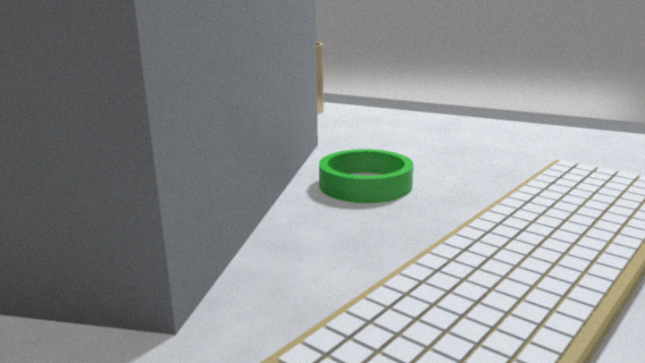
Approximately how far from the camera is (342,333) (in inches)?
12.44

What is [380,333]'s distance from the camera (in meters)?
0.32

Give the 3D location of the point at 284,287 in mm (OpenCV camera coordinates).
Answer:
(-26, 72, 395)

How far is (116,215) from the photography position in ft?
1.06

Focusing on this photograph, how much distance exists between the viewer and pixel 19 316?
36.6cm

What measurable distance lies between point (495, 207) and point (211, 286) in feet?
0.78

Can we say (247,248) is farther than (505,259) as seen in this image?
Yes

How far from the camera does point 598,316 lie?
331mm

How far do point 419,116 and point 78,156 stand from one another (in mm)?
597

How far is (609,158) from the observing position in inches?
25.50

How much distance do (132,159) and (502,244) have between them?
0.26 metres

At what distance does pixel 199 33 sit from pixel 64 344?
0.20 metres

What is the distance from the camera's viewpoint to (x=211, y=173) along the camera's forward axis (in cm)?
38.5

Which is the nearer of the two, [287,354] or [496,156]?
[287,354]

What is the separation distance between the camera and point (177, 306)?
34.5 cm

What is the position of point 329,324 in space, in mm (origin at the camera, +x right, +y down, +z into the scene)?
(4, 80, 324)
